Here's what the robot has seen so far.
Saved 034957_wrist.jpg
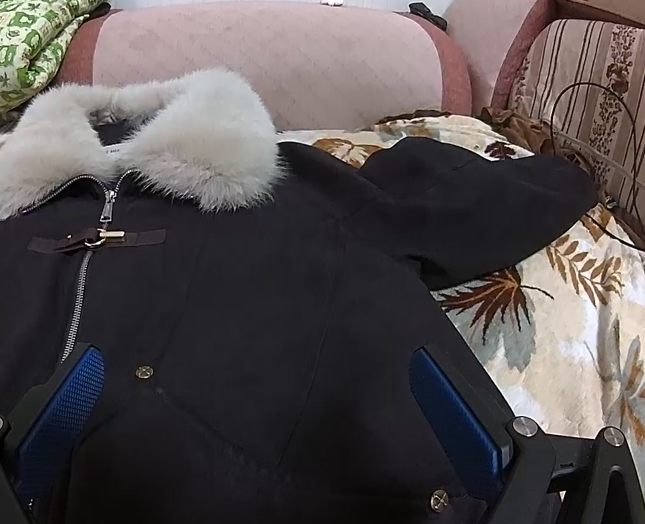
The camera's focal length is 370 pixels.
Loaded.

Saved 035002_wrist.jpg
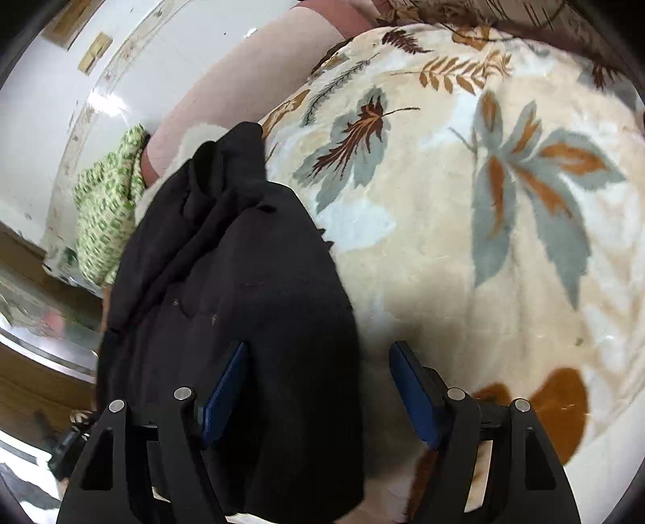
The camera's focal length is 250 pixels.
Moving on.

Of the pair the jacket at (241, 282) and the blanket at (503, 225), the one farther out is the jacket.
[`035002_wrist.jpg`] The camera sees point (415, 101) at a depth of 7.5 in.
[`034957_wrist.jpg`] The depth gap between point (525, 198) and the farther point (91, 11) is 6.5 in.
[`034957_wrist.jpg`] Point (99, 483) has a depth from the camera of 4.8 in.
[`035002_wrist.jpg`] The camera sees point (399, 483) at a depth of 3.4 in.
